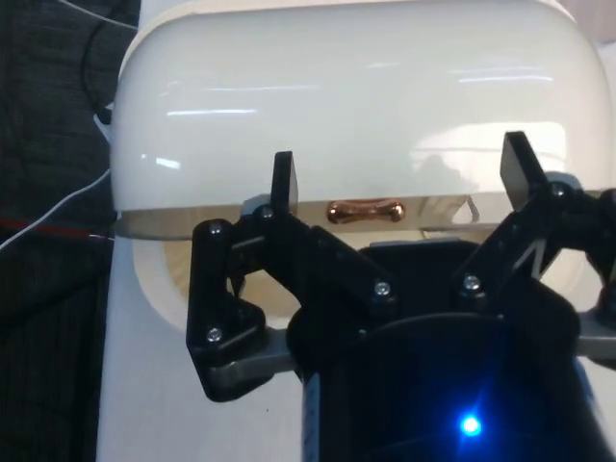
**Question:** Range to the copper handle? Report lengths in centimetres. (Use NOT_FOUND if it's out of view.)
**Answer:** 32 cm.

